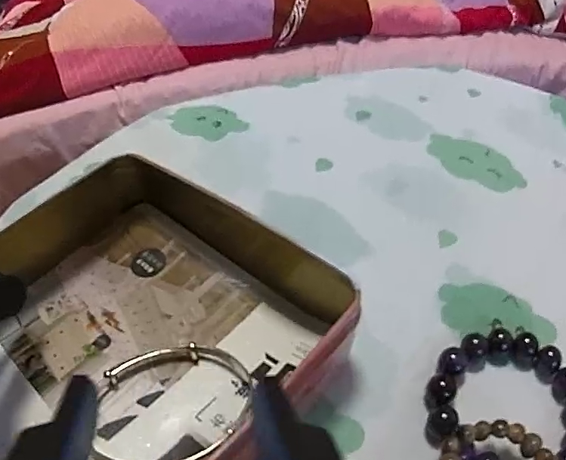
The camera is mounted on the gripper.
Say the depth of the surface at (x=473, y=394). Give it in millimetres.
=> 183 millimetres.
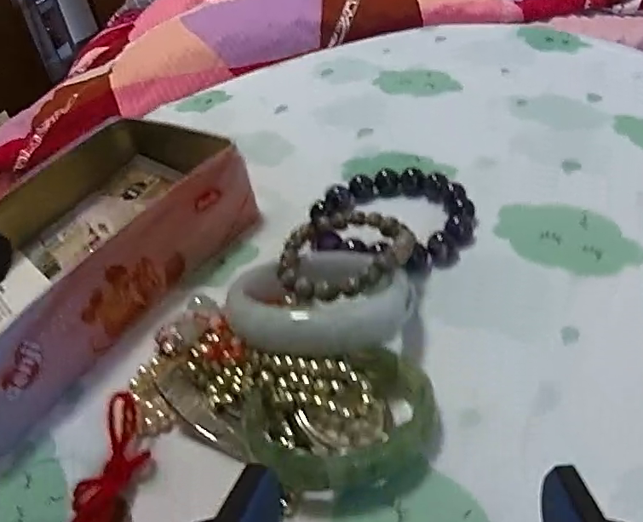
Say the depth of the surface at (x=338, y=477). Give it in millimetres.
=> 145 millimetres.
